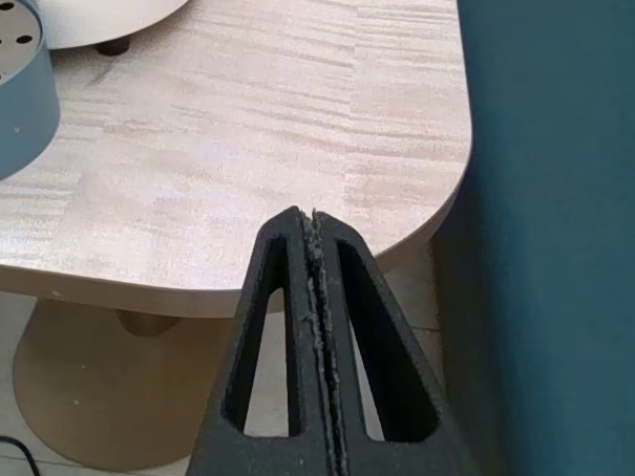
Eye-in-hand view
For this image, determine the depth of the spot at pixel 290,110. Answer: 0.387 meters
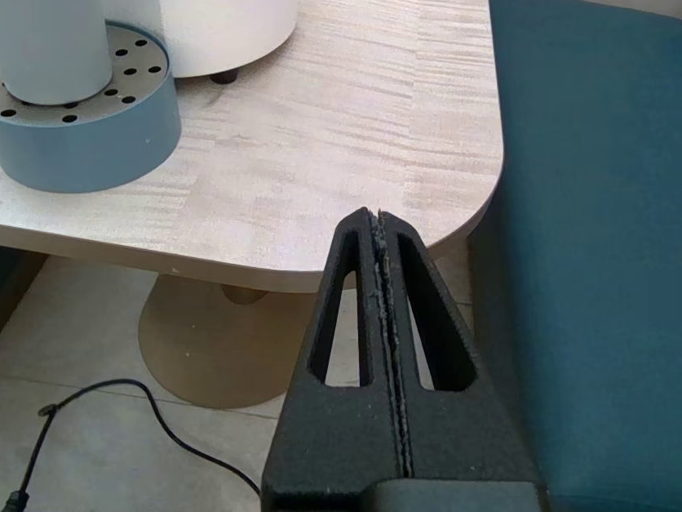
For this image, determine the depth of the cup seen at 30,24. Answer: 0.258 meters
